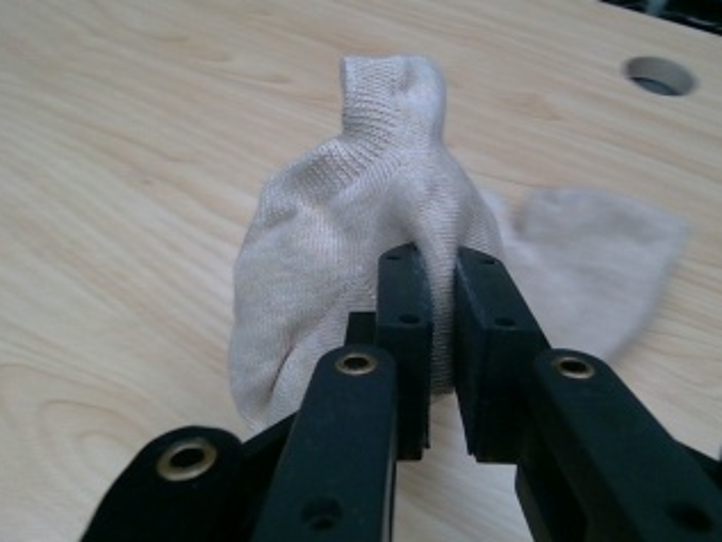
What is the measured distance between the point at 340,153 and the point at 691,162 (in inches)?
10.02

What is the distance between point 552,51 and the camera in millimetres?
348

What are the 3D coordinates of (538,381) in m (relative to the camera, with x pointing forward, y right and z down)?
(0.068, 0.025, 0.015)

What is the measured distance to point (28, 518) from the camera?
0.169 metres

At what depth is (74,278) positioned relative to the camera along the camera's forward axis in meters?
0.233

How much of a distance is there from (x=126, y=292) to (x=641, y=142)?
29.4 centimetres

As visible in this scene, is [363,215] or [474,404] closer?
[474,404]

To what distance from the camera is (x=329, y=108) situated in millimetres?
307

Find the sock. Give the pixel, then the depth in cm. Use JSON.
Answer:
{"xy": [370, 226], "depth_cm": 12.1}

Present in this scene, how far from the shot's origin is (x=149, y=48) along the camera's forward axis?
34.9cm

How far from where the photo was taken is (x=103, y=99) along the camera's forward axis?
315 mm

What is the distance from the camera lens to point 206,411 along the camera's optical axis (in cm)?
19.4

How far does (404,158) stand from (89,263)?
18.4cm

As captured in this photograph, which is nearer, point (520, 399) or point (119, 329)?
point (520, 399)

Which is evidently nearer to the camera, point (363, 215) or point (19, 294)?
point (363, 215)

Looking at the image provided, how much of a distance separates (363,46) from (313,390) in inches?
13.13

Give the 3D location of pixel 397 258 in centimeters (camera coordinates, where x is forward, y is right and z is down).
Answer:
(10.3, 0.8, -0.3)

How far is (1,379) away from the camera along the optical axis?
0.203 metres
